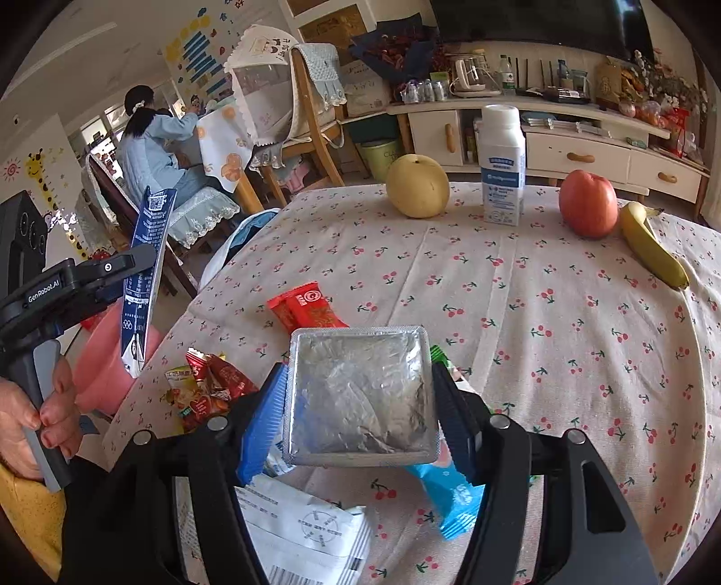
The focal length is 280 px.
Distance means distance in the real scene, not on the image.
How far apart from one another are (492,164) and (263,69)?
52.30 inches

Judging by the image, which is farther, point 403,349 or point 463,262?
point 463,262

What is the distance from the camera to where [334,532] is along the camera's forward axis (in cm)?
11.5

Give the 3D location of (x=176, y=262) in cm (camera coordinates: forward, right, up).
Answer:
(111.6, -89.9, 17.3)

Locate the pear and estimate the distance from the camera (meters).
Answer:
(417, 186), 0.296 meters

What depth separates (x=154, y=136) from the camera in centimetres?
84.9

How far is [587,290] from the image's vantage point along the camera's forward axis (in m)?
0.191

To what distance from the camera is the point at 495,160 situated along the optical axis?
0.772 ft

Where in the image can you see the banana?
(650, 245)

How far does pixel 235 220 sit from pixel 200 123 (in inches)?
24.99

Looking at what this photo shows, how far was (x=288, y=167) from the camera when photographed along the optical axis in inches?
61.20

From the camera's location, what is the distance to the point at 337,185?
4.422 ft

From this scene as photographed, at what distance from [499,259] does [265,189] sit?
1515mm

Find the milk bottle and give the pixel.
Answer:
(503,166)

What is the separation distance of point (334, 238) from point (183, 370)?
0.244 meters

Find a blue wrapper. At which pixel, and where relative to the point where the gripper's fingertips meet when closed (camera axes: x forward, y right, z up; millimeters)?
(455, 500), offset (-21, 46, -66)

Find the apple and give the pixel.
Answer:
(588, 202)

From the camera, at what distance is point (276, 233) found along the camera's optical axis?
1.390 feet

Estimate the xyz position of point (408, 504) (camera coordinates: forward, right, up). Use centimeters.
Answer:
(13.3, 2.8, -12.5)

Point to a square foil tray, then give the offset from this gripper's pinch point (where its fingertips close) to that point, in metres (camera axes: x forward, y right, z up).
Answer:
[360,391], offset (-0.025, -0.002, 0.000)

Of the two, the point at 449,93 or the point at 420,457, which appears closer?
the point at 420,457

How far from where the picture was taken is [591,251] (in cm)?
21.6

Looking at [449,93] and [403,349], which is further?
[449,93]
